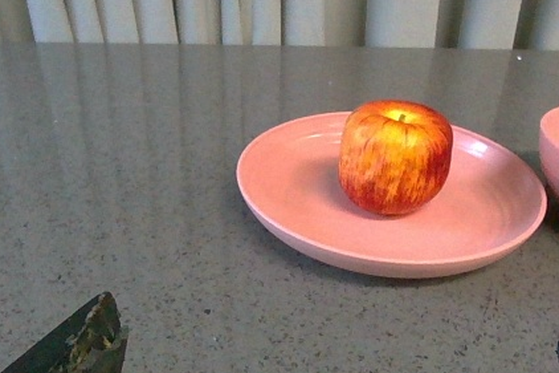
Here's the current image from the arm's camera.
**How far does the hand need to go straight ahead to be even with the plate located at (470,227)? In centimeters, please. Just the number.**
19.3

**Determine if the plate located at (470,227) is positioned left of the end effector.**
no

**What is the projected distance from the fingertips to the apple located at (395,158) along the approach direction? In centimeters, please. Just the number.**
18.9

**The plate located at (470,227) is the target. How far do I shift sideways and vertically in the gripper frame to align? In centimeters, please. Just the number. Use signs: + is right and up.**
(+10.7, -11.5)

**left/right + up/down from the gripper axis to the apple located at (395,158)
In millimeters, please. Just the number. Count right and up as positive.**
(+54, -66)

